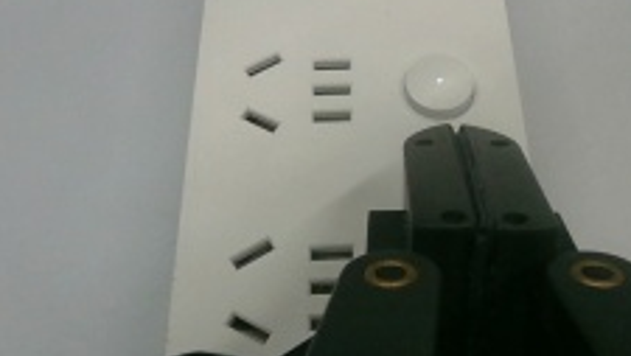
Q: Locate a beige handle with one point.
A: I don't see the beige handle anywhere in the frame.
Q: Do you have the sockets in sight?
A: Yep.
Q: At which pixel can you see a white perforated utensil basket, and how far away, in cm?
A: I can't tell, because I don't see any white perforated utensil basket.
